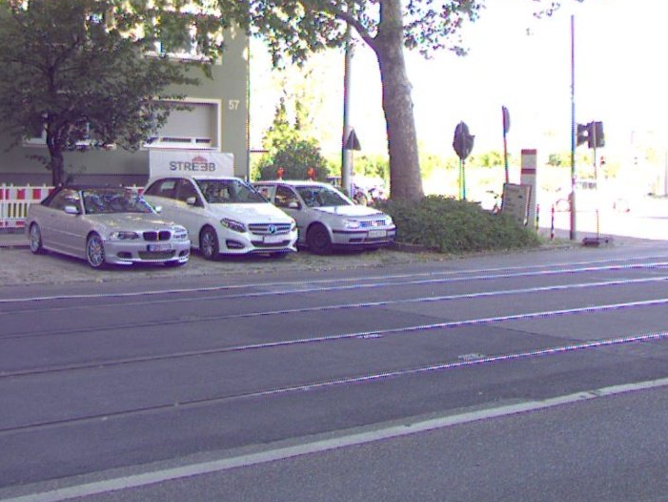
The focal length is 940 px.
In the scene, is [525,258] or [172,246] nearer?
[172,246]

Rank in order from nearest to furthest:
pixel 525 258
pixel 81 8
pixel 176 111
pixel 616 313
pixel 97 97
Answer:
pixel 616 313
pixel 525 258
pixel 97 97
pixel 81 8
pixel 176 111

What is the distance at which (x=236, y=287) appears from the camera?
454 inches

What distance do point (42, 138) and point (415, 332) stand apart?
21829mm

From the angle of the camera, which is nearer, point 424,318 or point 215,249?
point 424,318

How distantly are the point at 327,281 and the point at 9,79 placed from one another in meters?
17.9

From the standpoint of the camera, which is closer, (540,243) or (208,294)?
(208,294)

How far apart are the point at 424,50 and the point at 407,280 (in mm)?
14932

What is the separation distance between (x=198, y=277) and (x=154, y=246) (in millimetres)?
2777

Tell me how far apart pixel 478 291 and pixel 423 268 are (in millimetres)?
3202

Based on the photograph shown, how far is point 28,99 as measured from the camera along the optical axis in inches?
902

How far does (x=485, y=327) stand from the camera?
9.06 meters

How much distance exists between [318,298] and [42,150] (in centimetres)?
1914

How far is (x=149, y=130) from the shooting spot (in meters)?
26.4

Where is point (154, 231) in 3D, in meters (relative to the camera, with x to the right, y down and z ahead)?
(-3.02, -0.31, 15.57)

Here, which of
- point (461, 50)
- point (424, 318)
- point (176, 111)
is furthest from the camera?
point (176, 111)

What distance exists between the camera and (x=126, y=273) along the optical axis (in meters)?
14.3

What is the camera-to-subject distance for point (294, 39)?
1949 centimetres

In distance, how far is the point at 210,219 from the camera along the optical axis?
57.5ft

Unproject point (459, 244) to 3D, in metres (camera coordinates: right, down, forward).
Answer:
(2.61, -0.16, 20.64)

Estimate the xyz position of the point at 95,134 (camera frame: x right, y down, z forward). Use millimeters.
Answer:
(-7017, -3270, 26805)

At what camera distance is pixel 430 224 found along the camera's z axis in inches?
809

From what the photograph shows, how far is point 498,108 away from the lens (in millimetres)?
22480
